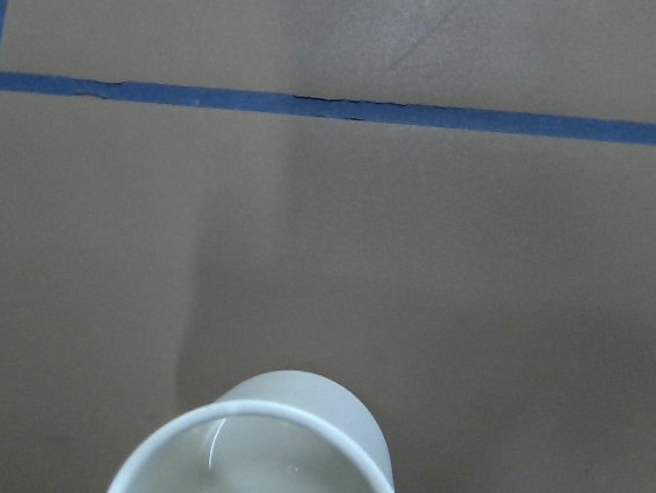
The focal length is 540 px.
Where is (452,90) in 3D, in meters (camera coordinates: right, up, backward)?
(0.058, 0.072, -0.249)

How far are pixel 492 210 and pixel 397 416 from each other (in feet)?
0.33

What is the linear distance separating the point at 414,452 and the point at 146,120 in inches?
7.83

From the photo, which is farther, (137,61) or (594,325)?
(137,61)

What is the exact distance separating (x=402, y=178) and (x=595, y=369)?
0.12 m

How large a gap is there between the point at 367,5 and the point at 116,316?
19.0 cm

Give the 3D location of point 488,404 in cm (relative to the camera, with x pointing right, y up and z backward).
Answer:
(7.1, -7.0, -24.1)

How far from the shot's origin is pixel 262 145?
25.5 cm

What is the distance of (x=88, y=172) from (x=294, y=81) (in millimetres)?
109

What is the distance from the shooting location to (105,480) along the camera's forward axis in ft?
0.83

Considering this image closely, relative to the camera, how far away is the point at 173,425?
6.57 inches

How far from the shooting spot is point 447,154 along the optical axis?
0.812 feet

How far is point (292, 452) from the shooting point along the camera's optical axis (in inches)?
9.66

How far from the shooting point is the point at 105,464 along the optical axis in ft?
0.83

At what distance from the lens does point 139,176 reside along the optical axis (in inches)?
10.18

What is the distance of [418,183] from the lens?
0.25 m

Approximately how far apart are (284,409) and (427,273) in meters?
0.10

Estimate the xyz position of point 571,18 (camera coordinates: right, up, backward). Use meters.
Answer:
(0.112, 0.105, -0.246)

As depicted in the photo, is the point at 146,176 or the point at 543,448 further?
the point at 146,176

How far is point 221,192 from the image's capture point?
0.26m
